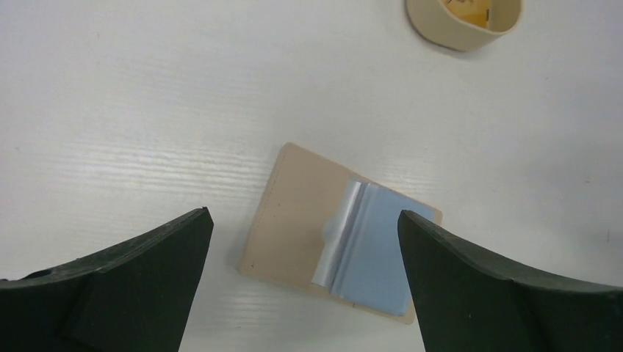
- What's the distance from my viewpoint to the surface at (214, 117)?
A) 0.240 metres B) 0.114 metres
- A
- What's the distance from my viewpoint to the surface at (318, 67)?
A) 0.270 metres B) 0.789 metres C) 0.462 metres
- A
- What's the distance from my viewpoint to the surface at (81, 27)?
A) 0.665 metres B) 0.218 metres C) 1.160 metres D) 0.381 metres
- B
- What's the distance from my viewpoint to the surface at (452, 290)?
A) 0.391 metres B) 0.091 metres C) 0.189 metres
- B
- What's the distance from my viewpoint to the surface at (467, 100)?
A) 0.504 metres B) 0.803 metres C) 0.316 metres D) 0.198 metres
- C
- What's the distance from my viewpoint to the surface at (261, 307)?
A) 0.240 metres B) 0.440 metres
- A
